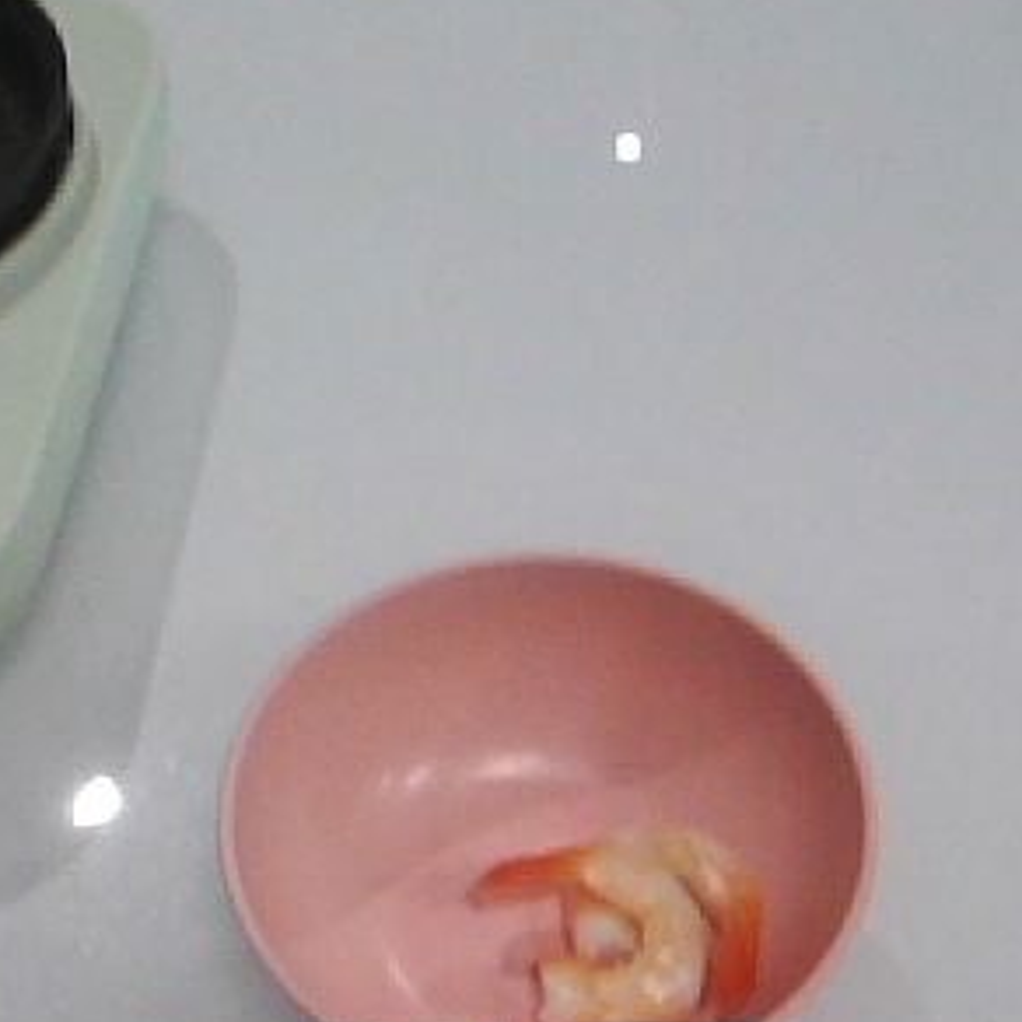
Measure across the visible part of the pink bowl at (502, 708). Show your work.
Physical size ~ 13.3 cm
Edges: (243, 917), (839, 715)
Size in the image = sqrt((839 - 243)**2 + (917 - 715)**2) = 629 px
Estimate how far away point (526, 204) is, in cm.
55.4
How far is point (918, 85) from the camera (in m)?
0.592
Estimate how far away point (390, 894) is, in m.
0.396
